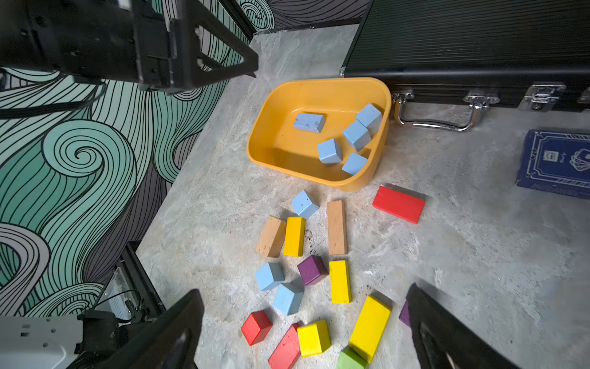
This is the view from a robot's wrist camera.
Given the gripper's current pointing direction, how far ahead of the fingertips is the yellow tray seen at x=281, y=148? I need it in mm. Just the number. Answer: 358
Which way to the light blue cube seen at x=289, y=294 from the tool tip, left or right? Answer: left
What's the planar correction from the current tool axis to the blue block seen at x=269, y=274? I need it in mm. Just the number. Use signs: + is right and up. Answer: -49, -176
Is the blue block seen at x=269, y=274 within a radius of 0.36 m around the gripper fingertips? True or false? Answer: True.
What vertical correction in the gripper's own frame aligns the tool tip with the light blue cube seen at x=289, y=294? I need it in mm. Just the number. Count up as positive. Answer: -178
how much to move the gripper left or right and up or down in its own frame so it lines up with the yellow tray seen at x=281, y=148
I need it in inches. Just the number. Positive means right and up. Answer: -1.6, -1.8
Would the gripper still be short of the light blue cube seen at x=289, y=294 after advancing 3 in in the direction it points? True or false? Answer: True.
